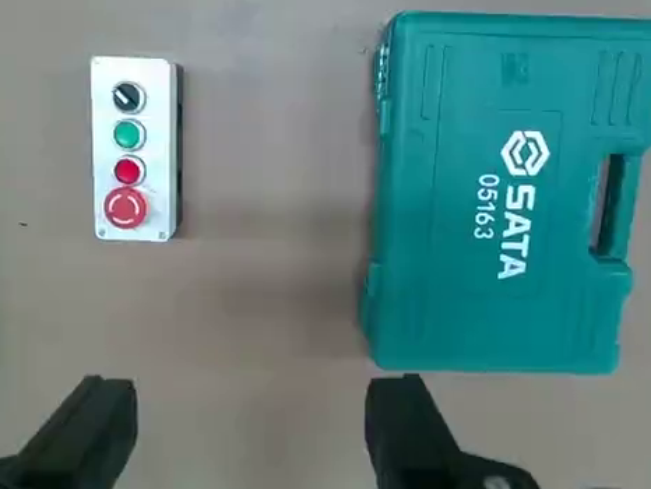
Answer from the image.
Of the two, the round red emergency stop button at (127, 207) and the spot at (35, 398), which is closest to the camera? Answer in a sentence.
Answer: Comparing the round red emergency stop button at (127, 207) and the spot at (35, 398), the smaller distance from the camera belongs to the round red emergency stop button at (127, 207).
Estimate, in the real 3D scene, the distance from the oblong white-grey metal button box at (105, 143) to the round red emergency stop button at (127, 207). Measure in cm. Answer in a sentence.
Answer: The oblong white-grey metal button box at (105, 143) and the round red emergency stop button at (127, 207) are 6 cm apart.
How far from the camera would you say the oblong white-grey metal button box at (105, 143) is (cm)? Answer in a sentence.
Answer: The oblong white-grey metal button box at (105, 143) appears at a camera distance of 48 cm.
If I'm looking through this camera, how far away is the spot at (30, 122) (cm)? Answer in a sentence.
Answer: Measured from the camera, the spot at (30, 122) is 53 cm away.
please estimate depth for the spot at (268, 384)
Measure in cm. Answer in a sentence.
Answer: Seen from the camera, the spot at (268, 384) lies at a depth of 63 cm.
